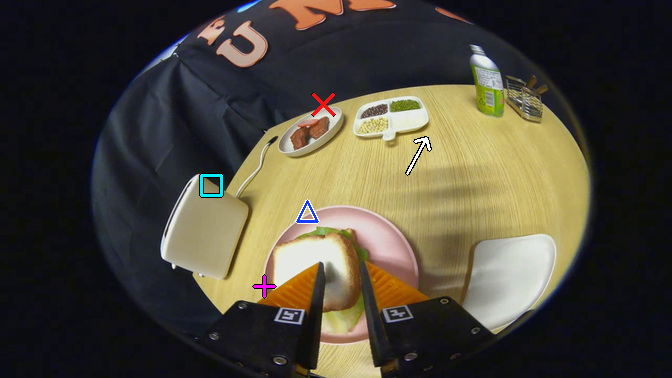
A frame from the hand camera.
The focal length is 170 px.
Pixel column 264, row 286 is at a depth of nineteen centimetres.
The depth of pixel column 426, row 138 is twenty-five centimetres.
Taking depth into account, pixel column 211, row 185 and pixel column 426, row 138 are forty-two centimetres apart.
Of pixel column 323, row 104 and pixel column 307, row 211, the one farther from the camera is pixel column 323, row 104.
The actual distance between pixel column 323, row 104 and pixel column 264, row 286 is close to eighty-one centimetres.
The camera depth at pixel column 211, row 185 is twenty-eight centimetres.
